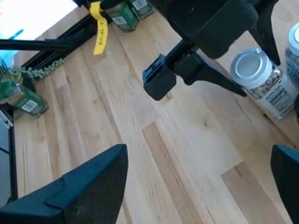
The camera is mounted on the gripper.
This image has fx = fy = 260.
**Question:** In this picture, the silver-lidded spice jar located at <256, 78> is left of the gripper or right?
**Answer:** right

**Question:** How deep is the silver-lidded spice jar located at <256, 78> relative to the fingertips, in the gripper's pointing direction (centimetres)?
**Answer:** 17.6cm

